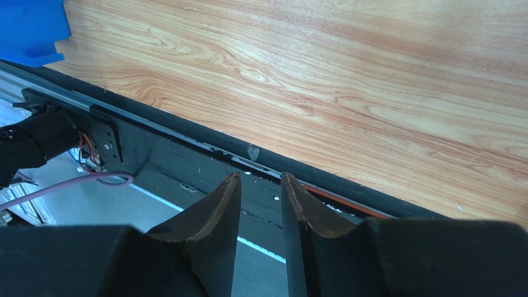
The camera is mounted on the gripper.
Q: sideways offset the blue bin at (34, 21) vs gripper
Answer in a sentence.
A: The side-to-side move that centers the gripper on the blue bin at (34, 21) is 23.7 cm to the left.
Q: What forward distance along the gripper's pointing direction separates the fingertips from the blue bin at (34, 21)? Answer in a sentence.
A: To be level with the blue bin at (34, 21), the gripper must still advance 19.5 cm.
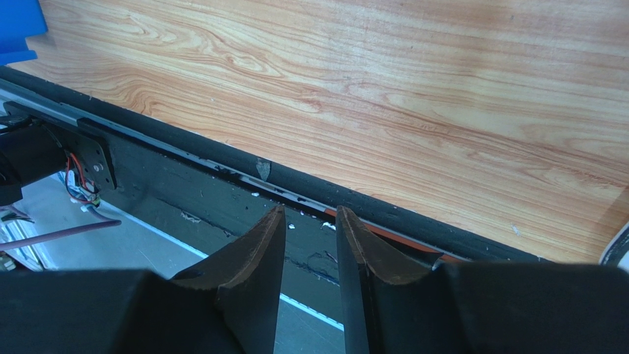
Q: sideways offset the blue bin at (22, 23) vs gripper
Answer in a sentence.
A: The side-to-side move that centers the gripper on the blue bin at (22, 23) is 27.0 cm to the left.
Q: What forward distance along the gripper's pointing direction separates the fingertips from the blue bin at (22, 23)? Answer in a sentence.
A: To be level with the blue bin at (22, 23), the gripper must still advance 21.6 cm.
